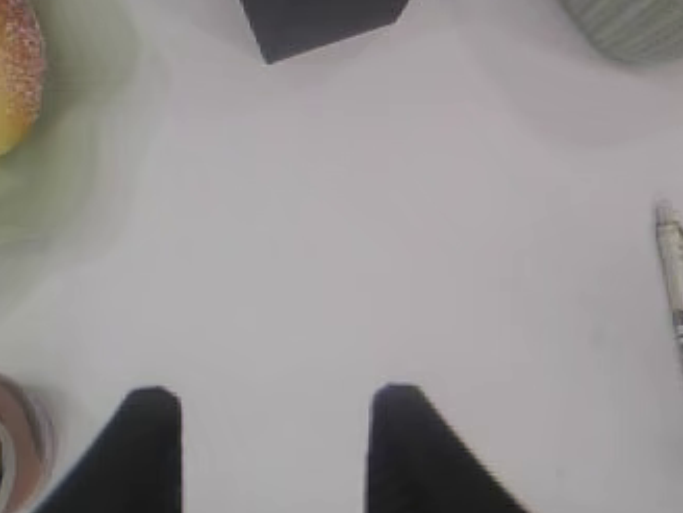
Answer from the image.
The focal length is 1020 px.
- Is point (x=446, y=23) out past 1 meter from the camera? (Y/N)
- N
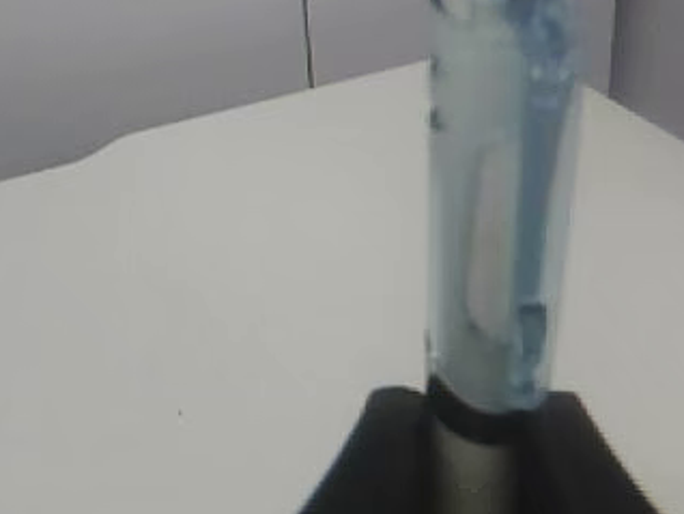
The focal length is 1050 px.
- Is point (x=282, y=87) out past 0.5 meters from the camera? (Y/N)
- Y
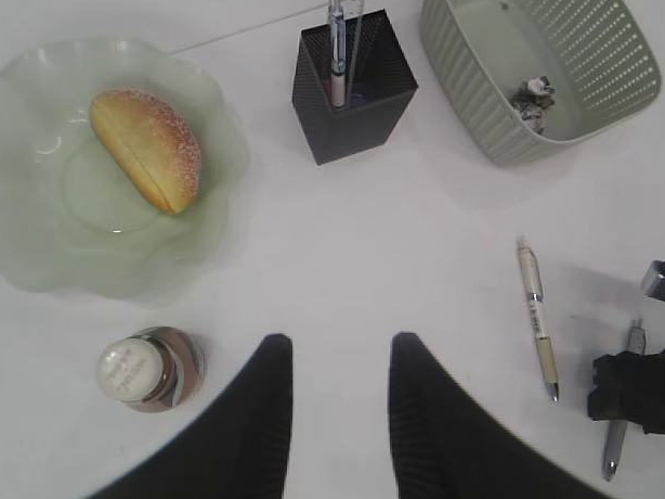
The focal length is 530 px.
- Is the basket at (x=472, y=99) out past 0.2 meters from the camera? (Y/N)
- Y
